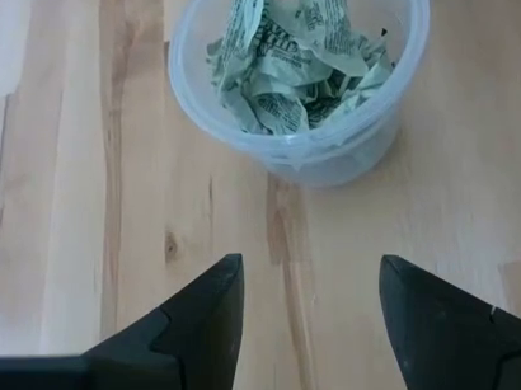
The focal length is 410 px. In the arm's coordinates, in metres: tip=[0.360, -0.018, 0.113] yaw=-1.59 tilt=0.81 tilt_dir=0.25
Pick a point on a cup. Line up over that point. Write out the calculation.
Cup: pixel (297, 108)
Going straight down, the gripper lands at: (356, 324)
Offset right in the image ~ -0.009 m
Offset up in the image ~ 0.075 m
Image right, in the arm's axes = (cos(yaw), sin(yaw)) = (cos(-1.59), sin(-1.59)) = (-0.019, -1.000)
Image up, in the arm's axes = (-sin(yaw), cos(yaw)) = (1.000, -0.019)
Move = offset right * image right + offset up * image up = -0.009 * (-0.019, -1.000) + 0.075 * (1.000, -0.019) = (0.075, 0.008) m
New position = tip + move = (0.360, -0.018) + (0.075, 0.008) = (0.435, -0.010) m
Length of the move = sqrt(0.075**2 + 0.008**2) = 0.075 m
Lined up to begin with (within 0.02 m)? 0.075 >= 0.02, so no
